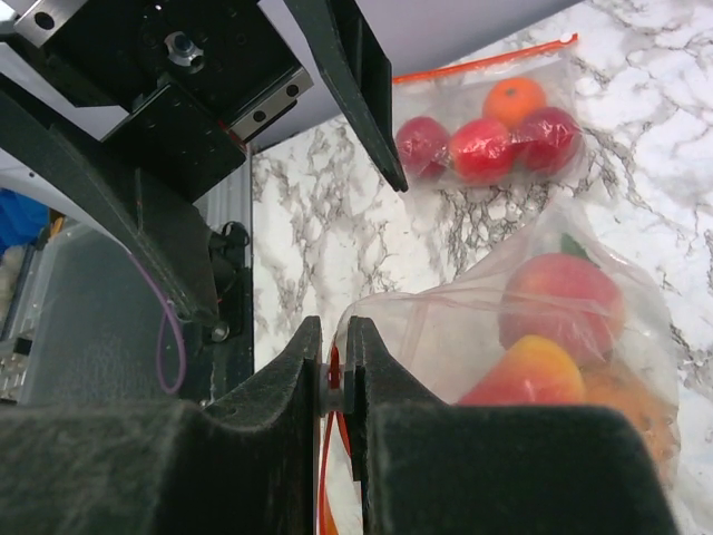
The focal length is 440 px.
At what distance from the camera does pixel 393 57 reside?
0.702 metres

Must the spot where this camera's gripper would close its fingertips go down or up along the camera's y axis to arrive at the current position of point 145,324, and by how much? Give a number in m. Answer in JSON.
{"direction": "down", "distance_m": 0.072}

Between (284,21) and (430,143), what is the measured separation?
0.295 meters

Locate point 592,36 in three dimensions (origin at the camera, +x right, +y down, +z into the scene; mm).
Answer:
(318, -318, 590)

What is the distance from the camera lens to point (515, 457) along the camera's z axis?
1.25 inches

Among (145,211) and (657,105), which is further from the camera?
(657,105)

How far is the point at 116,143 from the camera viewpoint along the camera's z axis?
0.189 meters

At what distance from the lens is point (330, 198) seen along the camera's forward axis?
2.177ft

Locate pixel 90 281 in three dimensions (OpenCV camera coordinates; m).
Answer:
(-0.513, 0.023, 0.833)

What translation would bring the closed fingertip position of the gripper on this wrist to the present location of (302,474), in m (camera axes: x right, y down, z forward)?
(-0.002, 0.014, -0.081)

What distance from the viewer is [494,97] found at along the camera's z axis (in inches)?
21.24

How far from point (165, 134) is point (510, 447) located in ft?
0.661

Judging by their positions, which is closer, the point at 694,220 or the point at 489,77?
the point at 694,220

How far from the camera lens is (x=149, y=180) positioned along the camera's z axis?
191 millimetres

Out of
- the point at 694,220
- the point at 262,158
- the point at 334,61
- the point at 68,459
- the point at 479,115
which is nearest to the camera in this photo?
the point at 68,459

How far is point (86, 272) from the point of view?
85.4cm

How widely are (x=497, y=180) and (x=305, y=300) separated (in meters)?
0.291

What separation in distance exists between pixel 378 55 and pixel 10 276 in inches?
93.94

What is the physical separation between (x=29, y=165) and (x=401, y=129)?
45.5cm

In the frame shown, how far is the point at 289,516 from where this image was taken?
2.62 inches

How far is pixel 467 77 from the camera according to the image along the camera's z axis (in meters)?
0.654

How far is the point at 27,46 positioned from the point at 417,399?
0.636ft

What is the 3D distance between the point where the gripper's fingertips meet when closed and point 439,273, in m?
0.398

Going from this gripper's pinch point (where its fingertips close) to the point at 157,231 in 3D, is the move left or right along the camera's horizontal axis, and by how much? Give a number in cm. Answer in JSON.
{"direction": "left", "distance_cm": 7.4}

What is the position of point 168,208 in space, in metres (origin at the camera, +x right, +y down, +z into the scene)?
(-0.083, -0.027, 0.192)

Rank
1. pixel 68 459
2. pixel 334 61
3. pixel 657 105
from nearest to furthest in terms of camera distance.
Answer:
pixel 68 459
pixel 334 61
pixel 657 105

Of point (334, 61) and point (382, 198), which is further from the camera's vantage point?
point (382, 198)
